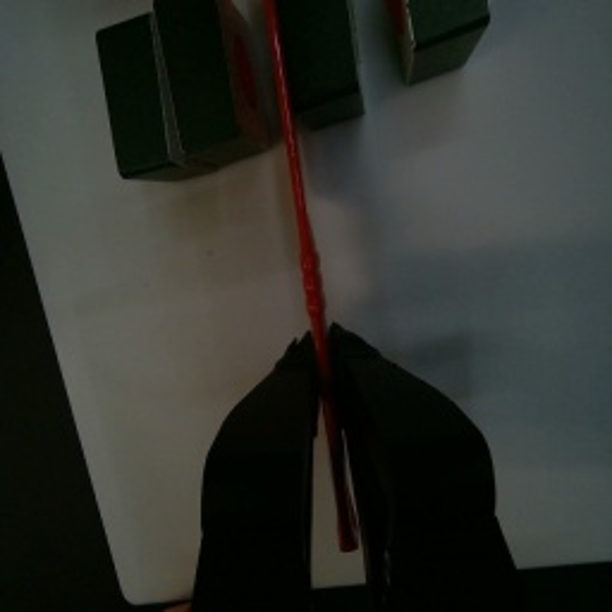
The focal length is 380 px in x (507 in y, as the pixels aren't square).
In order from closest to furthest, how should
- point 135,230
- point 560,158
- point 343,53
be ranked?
point 343,53 → point 560,158 → point 135,230

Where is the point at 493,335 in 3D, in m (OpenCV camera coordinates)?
(0.076, 0.009, 0.152)

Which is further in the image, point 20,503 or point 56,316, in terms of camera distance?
point 20,503

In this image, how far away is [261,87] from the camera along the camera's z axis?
155 millimetres

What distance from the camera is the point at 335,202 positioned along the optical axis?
15.7 centimetres

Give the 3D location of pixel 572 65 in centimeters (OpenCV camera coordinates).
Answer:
(9.6, -6.5, 13.4)

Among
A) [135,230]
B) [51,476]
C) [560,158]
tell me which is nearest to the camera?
[560,158]

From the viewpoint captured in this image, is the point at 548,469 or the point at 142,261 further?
the point at 142,261

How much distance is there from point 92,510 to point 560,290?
0.807 ft

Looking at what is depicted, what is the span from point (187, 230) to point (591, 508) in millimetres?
195

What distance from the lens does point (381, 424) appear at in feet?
0.266

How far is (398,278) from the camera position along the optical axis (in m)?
0.157

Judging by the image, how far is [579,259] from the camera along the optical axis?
0.142m

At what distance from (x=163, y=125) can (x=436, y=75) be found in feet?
0.332

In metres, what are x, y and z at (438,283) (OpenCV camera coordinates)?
(0.054, -0.007, 0.154)

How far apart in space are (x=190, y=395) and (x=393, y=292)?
104mm

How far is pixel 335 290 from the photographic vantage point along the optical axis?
162 millimetres

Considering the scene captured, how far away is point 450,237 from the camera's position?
0.150 metres

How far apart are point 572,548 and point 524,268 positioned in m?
0.093

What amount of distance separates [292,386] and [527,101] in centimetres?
12.0

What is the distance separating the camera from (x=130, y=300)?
0.183 meters

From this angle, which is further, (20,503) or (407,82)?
(20,503)

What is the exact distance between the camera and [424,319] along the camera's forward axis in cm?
15.7
